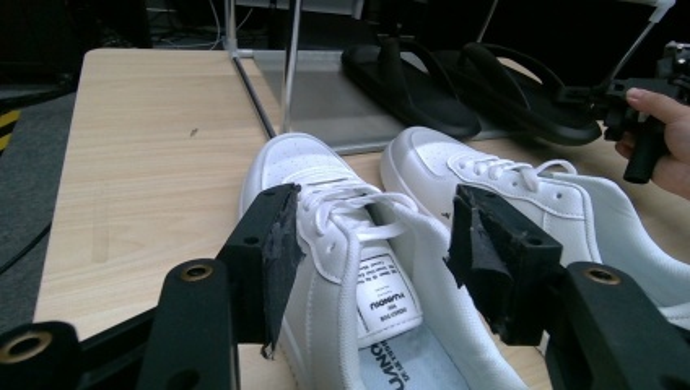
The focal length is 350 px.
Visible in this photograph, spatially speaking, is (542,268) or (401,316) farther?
(401,316)

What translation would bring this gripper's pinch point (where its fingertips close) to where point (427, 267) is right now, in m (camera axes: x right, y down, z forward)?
(0.036, 0.033, 0.084)

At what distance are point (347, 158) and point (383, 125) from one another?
0.086 metres

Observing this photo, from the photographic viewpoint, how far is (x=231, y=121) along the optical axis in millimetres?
405

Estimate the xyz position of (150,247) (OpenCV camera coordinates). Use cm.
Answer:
(-14.5, 3.9, 26.3)

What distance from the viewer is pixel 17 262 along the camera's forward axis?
886 mm

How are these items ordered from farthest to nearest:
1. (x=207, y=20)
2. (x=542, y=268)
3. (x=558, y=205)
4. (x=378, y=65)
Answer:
(x=207, y=20) > (x=378, y=65) > (x=558, y=205) > (x=542, y=268)

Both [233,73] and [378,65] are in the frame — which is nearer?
[233,73]

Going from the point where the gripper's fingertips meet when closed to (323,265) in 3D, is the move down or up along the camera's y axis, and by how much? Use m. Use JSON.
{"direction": "down", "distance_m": 0.026}

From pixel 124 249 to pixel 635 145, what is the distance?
0.534m

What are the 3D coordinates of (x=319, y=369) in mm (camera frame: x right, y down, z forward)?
(-11, 79, 159)

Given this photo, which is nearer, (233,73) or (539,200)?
(539,200)

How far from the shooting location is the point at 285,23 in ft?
4.250

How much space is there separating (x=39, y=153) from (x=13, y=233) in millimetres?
356

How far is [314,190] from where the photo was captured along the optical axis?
0.227m

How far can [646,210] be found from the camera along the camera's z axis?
0.429 m

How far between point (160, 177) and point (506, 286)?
12.47 inches

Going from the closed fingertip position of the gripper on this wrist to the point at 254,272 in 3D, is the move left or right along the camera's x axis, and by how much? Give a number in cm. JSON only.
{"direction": "left", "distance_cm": 2.8}

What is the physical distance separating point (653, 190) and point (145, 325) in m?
0.603

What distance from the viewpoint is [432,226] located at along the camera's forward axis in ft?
0.591

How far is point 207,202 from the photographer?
306mm

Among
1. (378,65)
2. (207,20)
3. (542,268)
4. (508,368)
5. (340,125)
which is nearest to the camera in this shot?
(542,268)

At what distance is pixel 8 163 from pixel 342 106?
1246 millimetres

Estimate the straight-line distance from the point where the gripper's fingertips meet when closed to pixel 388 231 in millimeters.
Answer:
98

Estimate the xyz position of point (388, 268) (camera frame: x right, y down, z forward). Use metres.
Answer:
(0.025, 0.043, 0.208)

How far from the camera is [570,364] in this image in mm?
66

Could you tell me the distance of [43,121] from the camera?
128.9cm
